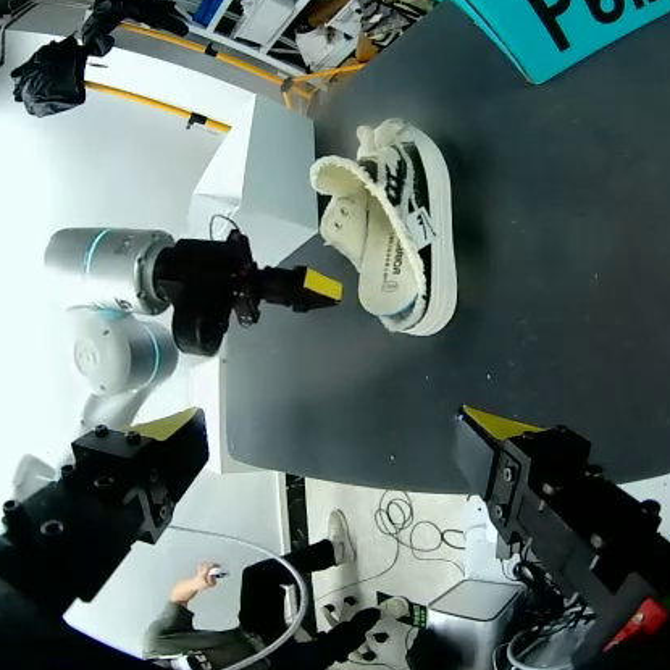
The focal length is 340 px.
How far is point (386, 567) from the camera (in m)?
1.12
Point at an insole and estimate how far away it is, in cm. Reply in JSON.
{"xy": [389, 286], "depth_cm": 32.4}
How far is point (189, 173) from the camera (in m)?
1.70
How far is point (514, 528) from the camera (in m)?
0.06
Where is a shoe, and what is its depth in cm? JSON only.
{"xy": [393, 162], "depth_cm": 32.3}
